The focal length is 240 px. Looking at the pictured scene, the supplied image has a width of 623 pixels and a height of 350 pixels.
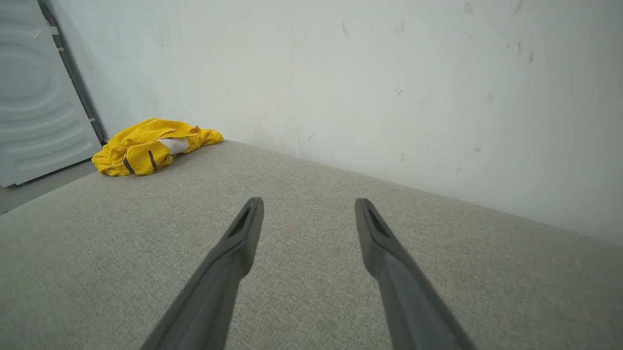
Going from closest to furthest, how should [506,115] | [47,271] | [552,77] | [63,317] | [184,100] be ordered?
1. [63,317]
2. [47,271]
3. [552,77]
4. [506,115]
5. [184,100]

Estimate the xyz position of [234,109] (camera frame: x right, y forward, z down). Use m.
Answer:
(-0.225, 0.716, -0.193)

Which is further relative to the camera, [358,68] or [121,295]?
[358,68]

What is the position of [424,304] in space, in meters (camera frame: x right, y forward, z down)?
(0.029, 0.060, 0.033)

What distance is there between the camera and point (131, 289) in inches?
8.64

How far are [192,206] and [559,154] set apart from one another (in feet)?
1.79

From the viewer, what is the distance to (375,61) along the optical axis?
17.34 inches

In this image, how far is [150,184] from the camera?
0.38 meters

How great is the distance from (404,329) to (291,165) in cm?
40.1

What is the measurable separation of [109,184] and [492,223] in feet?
1.91

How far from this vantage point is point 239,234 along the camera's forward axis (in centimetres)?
8.6

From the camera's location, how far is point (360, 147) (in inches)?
21.29

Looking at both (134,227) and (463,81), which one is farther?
(463,81)

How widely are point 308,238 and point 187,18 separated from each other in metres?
0.71

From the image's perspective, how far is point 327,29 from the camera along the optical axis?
1.514ft

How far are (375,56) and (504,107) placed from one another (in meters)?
0.23

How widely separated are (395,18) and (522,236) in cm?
37.0

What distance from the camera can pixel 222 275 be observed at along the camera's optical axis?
71 millimetres

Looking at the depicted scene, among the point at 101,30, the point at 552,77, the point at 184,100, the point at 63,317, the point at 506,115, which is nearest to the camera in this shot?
the point at 63,317

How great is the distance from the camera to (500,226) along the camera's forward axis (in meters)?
0.30

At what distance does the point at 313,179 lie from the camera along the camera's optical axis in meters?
0.40

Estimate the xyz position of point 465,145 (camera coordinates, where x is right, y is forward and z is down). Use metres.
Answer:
(0.275, 0.420, -0.050)

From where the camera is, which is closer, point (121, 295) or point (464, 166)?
point (121, 295)
